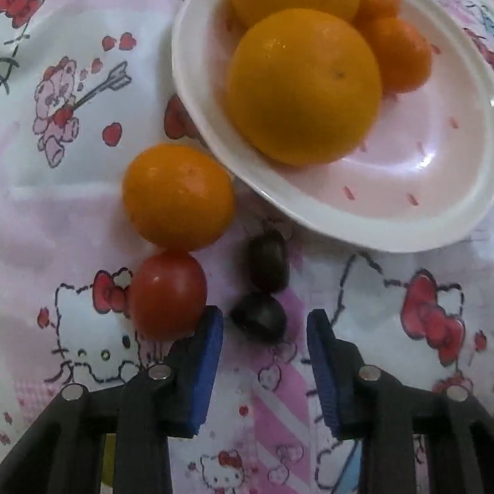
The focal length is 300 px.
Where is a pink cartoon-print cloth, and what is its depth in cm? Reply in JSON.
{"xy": [20, 181], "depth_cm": 9.8}
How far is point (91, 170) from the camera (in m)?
0.108
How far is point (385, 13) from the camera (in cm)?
12.5
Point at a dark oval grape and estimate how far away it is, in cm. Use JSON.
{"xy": [259, 317], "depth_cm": 11.6}
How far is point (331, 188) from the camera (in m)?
0.129
